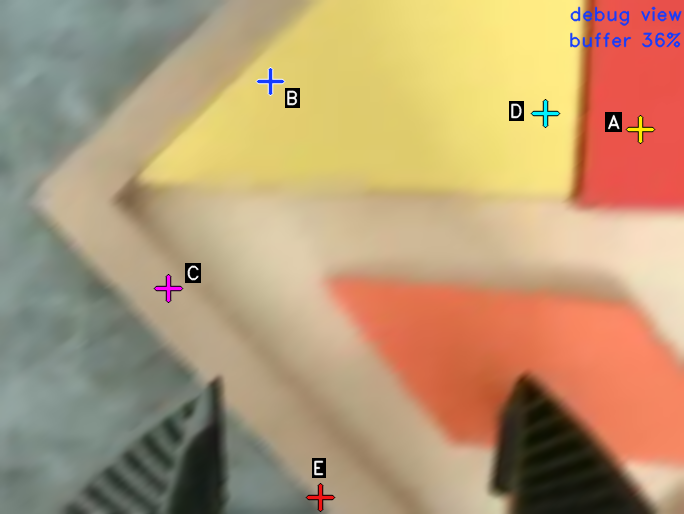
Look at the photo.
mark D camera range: 4.9 in
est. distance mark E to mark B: 2.6 in
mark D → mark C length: 2.5 in
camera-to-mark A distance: 4.9 in
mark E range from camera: 5.1 in
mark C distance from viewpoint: 5.0 in
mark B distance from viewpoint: 4.9 in
